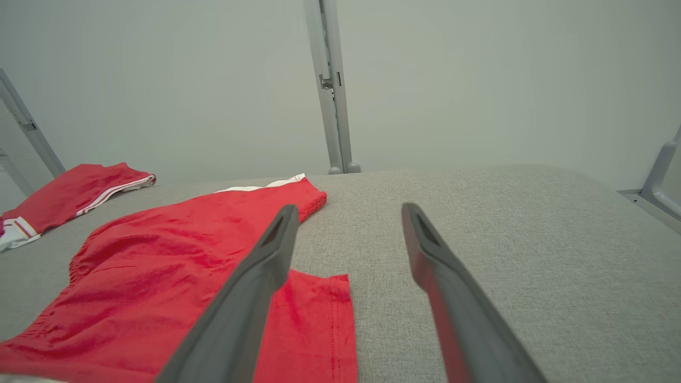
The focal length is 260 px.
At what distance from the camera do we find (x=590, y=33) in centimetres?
57.3

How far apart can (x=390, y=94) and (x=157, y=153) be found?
0.725m

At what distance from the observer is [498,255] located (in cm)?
24.9

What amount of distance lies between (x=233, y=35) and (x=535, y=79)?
2.475 ft

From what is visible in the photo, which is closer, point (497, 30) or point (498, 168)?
point (498, 168)

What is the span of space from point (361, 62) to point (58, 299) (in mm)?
677

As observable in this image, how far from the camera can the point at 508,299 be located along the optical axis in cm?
20.9

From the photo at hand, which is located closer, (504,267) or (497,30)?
(504,267)

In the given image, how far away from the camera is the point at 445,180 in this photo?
1.281 feet

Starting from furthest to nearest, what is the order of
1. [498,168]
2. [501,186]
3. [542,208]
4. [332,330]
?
[498,168] > [501,186] > [542,208] > [332,330]

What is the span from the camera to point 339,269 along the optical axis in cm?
25.3

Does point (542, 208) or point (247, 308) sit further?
point (542, 208)

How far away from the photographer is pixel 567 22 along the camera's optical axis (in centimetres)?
56.8

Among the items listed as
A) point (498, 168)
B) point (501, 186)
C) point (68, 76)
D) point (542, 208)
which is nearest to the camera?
point (542, 208)

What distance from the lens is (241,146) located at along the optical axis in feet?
2.528

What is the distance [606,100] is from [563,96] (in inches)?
4.62

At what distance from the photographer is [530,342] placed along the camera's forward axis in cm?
18.0

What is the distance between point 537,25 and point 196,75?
0.844m

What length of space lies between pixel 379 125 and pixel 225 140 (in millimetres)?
450

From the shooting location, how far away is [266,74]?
66.7 centimetres

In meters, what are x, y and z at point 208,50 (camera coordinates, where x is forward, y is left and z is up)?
(0.648, 0.330, 0.350)

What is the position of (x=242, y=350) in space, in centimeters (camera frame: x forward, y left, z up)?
(5.9, 2.2, -3.7)

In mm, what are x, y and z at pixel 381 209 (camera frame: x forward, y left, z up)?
(333, -54, -26)
